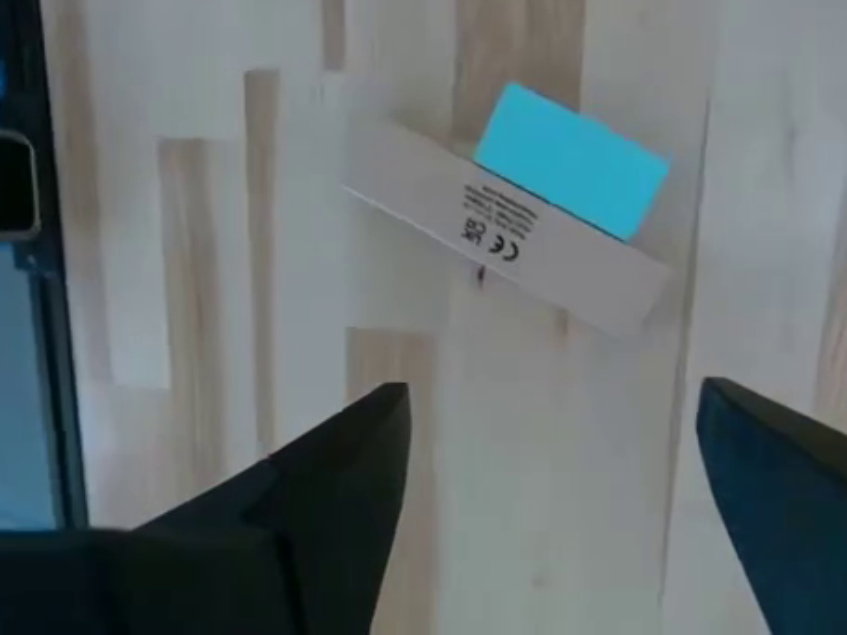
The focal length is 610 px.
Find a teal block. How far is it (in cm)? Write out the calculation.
Pixel: (571, 162)
Edge pixels: (490, 117), (653, 203)
Size in the image = √((653 − 490)² + (203 − 117)²) = 184 px
Real size ≈ 6.2 cm
Distance = focal length × real size / size in the image = 610 × 6.2 / 184 = 20.6 cm
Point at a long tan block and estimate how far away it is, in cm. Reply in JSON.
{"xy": [511, 227], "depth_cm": 21.2}
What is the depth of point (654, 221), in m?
0.213
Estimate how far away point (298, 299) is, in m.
0.251
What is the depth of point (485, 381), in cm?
23.8
